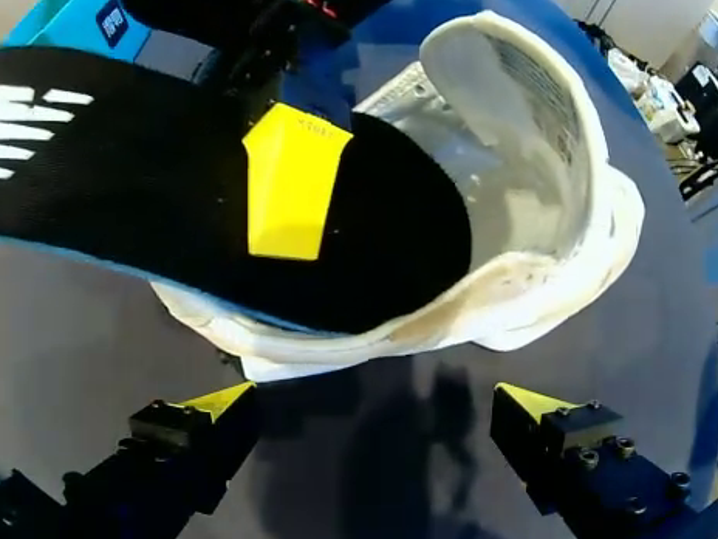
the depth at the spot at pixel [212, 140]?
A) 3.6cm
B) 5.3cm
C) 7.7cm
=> C
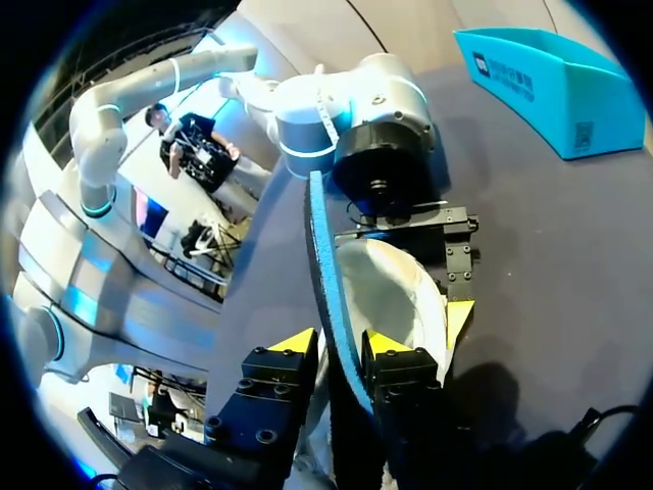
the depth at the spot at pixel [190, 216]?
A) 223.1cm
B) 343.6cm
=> A
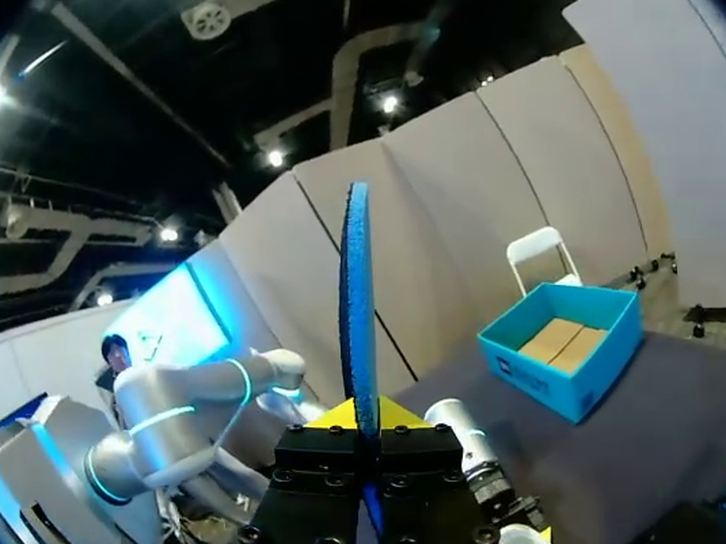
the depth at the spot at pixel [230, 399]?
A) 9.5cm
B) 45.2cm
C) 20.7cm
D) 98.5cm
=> B
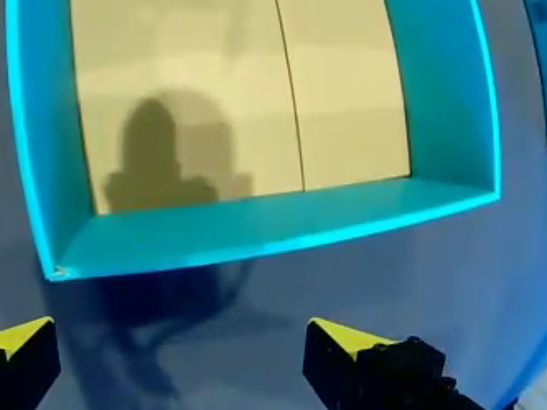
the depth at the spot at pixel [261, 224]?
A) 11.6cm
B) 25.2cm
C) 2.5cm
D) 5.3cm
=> B
